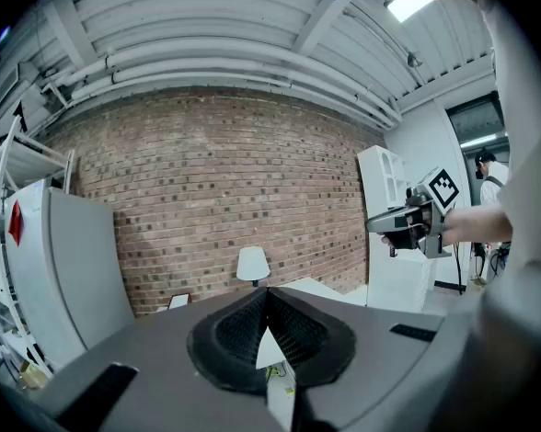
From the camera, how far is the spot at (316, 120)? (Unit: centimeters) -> I'd estimate 132.8 centimeters.
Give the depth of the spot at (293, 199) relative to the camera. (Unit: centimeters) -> Estimated at 113.3 centimeters.
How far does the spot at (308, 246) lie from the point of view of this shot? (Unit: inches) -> Estimated at 45.2 inches.
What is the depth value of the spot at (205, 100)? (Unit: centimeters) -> About 93.0 centimeters.
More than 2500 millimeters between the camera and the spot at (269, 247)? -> No
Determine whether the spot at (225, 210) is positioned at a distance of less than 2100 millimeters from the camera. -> Yes
